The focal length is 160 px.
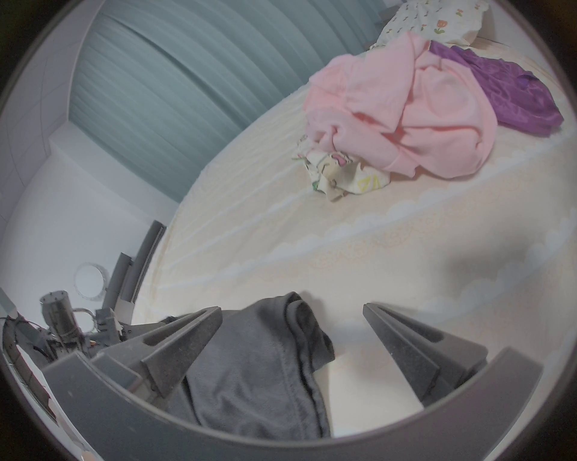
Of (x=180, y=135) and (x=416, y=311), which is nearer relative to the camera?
(x=416, y=311)

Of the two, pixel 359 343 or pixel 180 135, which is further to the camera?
pixel 180 135

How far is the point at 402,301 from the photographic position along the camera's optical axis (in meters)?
0.080

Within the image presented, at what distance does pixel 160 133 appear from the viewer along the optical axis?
1.251 meters

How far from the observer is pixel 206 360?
124 millimetres

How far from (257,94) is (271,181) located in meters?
1.330

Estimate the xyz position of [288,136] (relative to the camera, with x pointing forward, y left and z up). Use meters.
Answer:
(0.339, 0.000, 0.226)

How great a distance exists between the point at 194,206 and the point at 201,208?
177mm

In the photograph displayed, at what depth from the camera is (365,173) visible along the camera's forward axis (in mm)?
125

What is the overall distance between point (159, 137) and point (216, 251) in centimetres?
202.0

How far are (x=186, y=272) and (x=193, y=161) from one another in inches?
72.45

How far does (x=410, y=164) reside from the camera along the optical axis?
0.321 ft

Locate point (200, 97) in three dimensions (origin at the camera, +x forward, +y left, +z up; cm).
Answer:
(101.6, 78.6, 120.1)

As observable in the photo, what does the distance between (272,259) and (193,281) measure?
0.210m

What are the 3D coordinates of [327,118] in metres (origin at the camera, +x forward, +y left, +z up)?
(0.125, -0.037, 0.107)

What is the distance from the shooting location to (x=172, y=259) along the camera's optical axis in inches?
17.81

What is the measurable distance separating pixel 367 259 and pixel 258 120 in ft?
3.604

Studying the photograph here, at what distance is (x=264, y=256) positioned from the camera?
0.177 meters

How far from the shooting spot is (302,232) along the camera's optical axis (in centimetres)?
16.0

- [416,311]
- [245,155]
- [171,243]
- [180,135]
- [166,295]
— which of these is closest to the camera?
[416,311]

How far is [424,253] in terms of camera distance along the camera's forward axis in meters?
0.083

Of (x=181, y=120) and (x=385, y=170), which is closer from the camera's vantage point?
(x=385, y=170)

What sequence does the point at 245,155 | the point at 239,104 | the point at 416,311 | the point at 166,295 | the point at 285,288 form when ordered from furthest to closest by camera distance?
the point at 239,104 > the point at 245,155 > the point at 166,295 > the point at 285,288 > the point at 416,311
